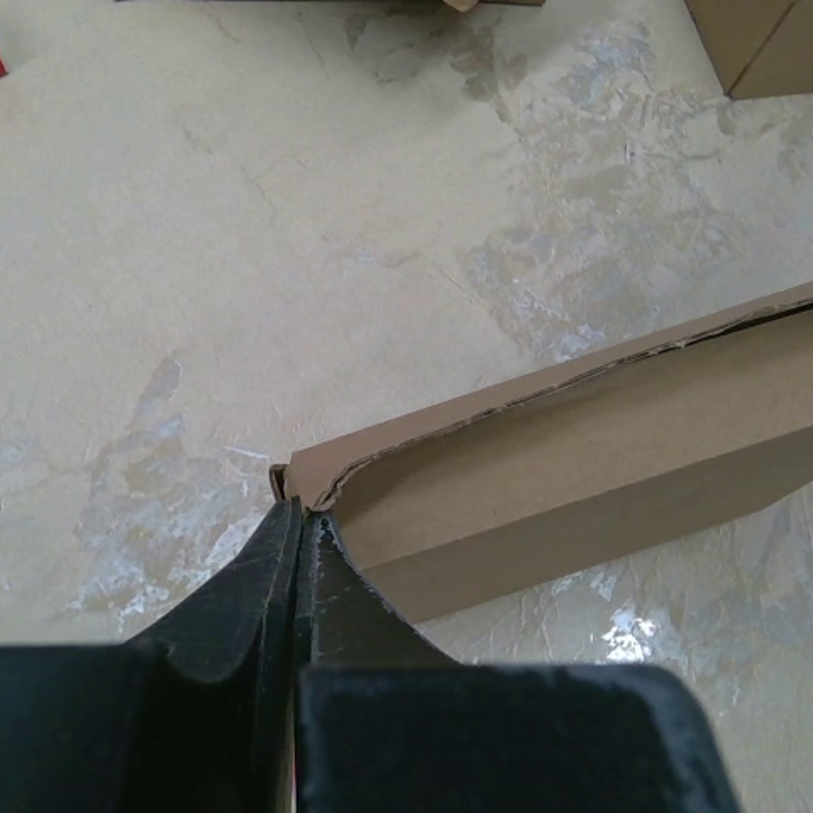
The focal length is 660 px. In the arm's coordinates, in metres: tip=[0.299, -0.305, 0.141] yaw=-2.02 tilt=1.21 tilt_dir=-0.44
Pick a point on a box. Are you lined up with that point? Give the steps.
Box: pixel (602, 458)
Going straight down, the gripper lands at: (322, 587)
Error right in the image: about 0.070 m
Error up in the image: about 0.015 m
Image right, in the arm's axes = (cos(yaw), sin(yaw)) = (cos(-2.02), sin(-2.02)) = (-0.434, -0.901)
Image up, in the arm's axes = (-sin(yaw), cos(yaw)) = (0.901, -0.434)
Move = error right * image right + error up * image up = 0.070 * (-0.434, -0.901) + 0.015 * (0.901, -0.434) = (-0.017, -0.070) m
Goal = tip + move = (0.299, -0.305) + (-0.017, -0.070) = (0.282, -0.375) m
Distance to move = sqrt((-0.017)^2 + (-0.070)^2) = 0.072 m
Lined up (within 0.02 m)? 0.072 >= 0.02, so no
